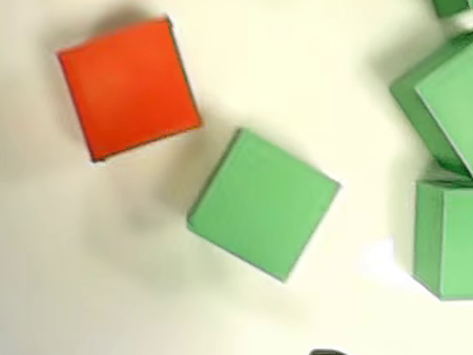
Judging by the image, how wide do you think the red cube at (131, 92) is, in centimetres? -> Roughly 2.1 centimetres
